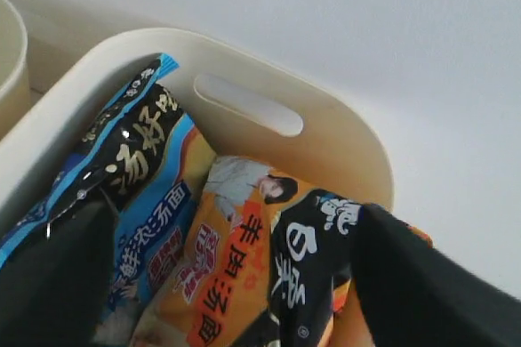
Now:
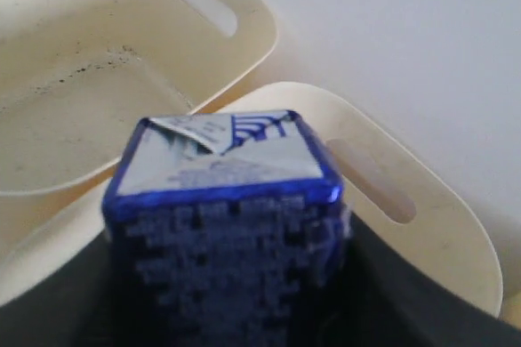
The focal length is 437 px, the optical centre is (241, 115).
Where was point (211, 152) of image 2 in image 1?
out of view
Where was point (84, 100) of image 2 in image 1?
out of view
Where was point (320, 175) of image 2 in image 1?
moved
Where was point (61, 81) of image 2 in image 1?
out of view
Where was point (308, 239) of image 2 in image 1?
moved
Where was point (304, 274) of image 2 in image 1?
moved
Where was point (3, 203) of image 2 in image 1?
out of view
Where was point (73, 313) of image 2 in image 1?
on the gripper
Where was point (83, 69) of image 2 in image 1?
out of view
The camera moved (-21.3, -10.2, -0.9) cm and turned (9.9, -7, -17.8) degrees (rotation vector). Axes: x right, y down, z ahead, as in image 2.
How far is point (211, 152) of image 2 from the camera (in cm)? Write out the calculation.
In image 1: out of view, so can't triangulate
Depth ~ 9.2 cm
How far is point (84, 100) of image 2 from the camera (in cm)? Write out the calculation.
In image 1: out of view, so can't triangulate
Depth ~ 39.7 cm
